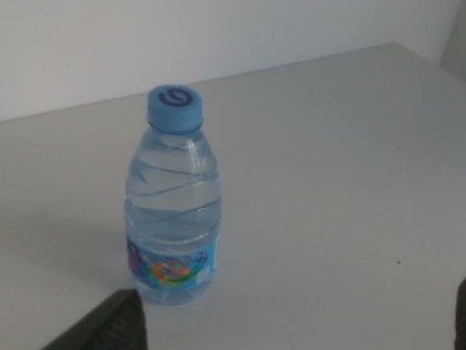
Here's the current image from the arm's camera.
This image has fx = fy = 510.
the blue cap seen at x=175, y=99, width
No need to be exact.

30 mm

What's the bottle seen at x=172, y=200's width? No need to be exact.

60 mm

